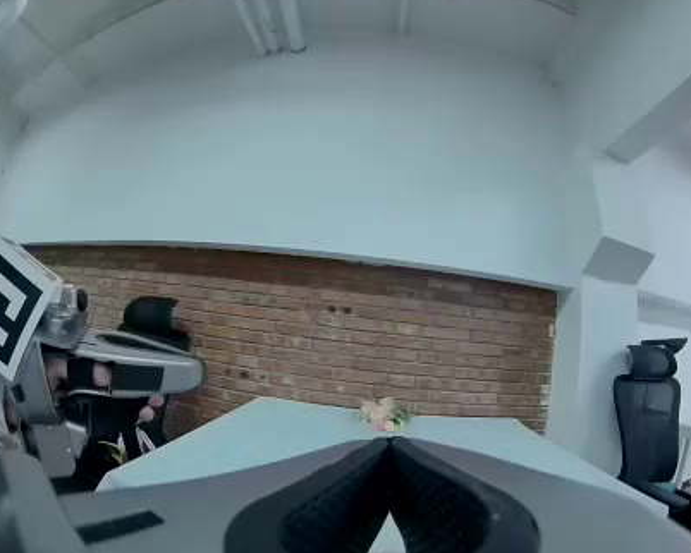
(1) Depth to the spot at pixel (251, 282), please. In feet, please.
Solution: roughly 4.1 ft
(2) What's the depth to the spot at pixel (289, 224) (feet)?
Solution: roughly 3.8 ft
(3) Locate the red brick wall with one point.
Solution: (315, 332)
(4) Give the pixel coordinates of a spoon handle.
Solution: not visible
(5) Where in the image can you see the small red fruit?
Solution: not in frame
